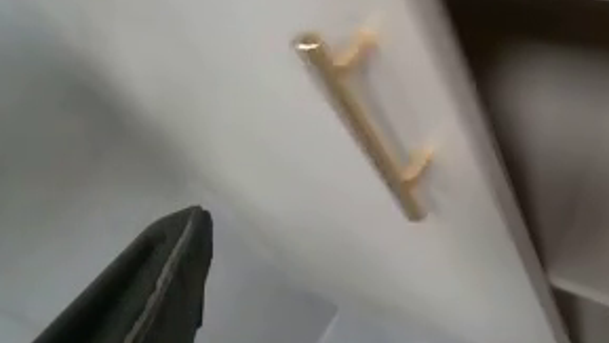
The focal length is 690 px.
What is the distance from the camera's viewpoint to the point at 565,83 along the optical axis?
2.026 ft

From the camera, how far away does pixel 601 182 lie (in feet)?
1.814

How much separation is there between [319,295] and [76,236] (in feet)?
1.214

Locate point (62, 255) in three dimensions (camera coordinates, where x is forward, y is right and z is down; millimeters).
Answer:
(693, -222, 81)

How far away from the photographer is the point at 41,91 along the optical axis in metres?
0.635

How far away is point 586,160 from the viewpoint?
57.0 cm

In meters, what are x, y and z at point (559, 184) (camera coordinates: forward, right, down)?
(0.570, 0.219, 0.010)

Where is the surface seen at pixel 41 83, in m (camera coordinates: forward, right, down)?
(0.633, -0.214, -0.071)

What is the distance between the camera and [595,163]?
56.4cm

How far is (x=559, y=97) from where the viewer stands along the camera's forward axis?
2.014ft

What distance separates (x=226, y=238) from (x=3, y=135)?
28.2 centimetres

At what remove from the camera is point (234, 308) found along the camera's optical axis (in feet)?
2.856

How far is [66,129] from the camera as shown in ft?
2.167

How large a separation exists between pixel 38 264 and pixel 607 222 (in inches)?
20.02

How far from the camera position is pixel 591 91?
0.600 m
